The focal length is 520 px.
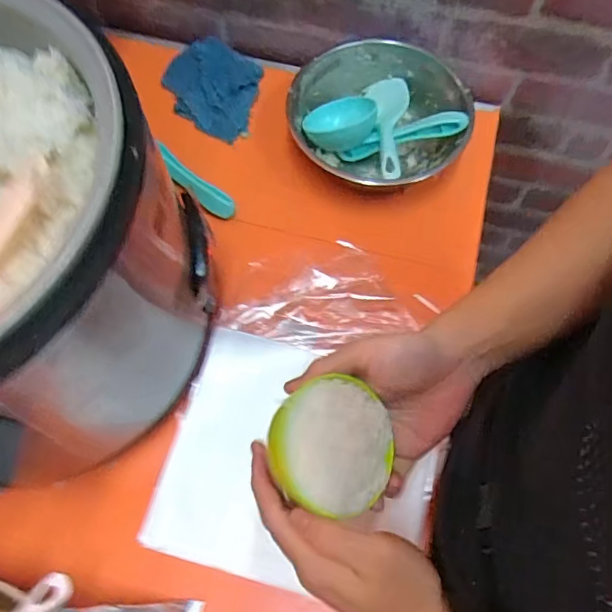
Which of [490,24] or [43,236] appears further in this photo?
[490,24]

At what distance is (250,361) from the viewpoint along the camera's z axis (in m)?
0.612

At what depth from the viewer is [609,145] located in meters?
0.777

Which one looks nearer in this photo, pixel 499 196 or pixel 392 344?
pixel 392 344

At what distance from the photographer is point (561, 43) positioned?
0.674 m

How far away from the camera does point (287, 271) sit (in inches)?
25.99

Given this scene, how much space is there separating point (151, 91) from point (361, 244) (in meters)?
0.389

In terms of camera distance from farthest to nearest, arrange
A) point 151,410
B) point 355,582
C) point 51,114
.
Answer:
point 151,410
point 51,114
point 355,582

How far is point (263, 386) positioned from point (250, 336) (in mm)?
61

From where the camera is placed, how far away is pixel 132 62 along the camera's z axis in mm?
794

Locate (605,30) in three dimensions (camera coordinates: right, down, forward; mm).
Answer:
(374, -344, 649)

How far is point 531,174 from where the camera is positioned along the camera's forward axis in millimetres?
895

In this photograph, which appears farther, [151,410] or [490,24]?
[490,24]

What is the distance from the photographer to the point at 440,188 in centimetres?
70.8

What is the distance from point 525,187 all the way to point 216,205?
568 mm

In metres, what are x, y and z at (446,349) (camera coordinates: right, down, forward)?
(0.098, 0.031, 0.365)

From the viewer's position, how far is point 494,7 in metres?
0.660

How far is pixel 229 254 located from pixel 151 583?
0.386m

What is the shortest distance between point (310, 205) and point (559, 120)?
0.418 meters

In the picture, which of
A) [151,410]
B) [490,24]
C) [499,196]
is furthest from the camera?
[499,196]

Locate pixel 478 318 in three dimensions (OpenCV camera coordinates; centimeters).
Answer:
(12.3, 0.9, 37.1)

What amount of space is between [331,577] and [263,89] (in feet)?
2.152

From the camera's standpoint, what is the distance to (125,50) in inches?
32.13
